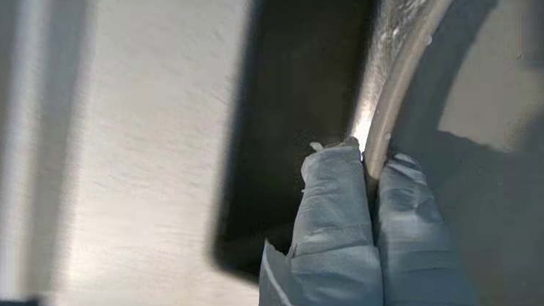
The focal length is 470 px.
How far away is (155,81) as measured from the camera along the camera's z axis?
0.37 m

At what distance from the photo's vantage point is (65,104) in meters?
0.42

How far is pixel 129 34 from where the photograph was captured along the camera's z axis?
0.38 m

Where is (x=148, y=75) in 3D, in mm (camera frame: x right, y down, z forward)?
(-94, -58, 376)

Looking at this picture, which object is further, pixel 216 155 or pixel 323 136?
pixel 323 136

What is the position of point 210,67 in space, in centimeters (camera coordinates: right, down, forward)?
(-4.4, -6.1, 35.1)

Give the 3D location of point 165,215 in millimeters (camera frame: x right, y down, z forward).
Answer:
(-83, 50, 373)

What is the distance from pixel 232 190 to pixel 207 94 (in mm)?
76

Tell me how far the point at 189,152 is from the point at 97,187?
0.10 meters

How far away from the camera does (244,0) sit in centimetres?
34.1

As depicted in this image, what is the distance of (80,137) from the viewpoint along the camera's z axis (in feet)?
1.36

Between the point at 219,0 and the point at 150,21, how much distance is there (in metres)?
0.06

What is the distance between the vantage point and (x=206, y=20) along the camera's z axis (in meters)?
0.35

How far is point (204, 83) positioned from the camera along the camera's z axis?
1.160ft

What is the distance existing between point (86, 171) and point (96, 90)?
7.0 centimetres

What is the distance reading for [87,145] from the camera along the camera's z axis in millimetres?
410

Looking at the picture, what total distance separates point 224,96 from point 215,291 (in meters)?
0.14

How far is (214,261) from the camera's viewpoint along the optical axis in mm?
353

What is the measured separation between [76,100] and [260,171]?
164mm
